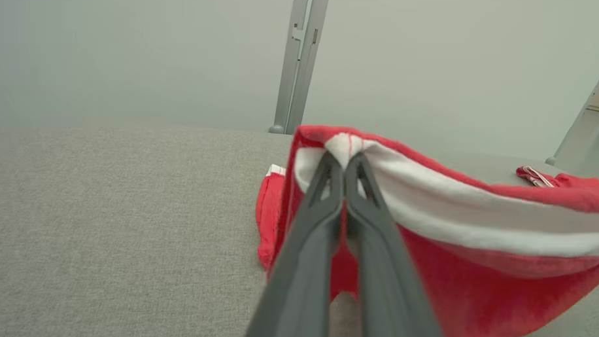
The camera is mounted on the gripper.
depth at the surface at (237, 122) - 33 inches
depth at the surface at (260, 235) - 13 inches
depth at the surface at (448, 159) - 22 inches
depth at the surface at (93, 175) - 15 inches
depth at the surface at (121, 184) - 14 inches
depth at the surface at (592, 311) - 13 inches
